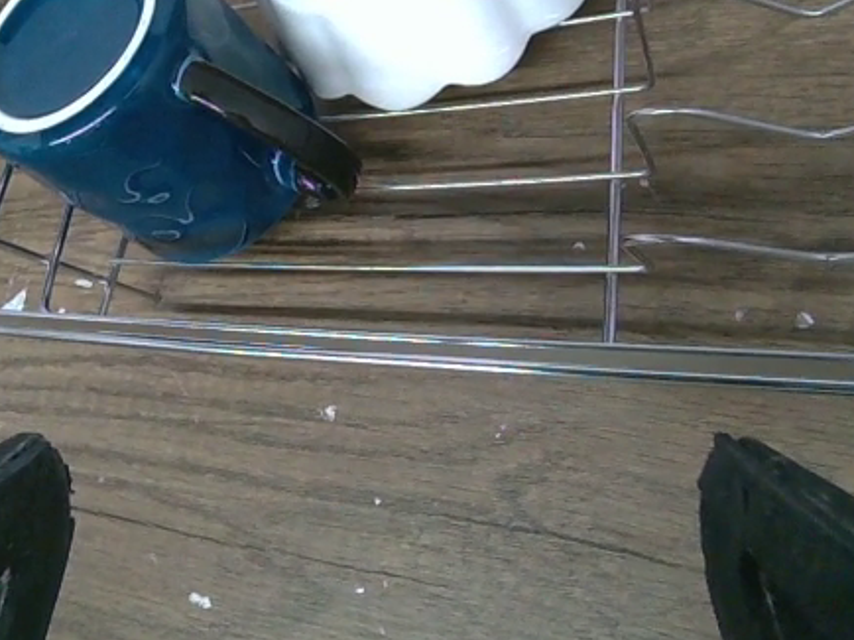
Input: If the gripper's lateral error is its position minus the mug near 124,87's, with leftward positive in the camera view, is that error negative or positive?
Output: negative
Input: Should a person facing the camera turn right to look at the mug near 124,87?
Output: yes
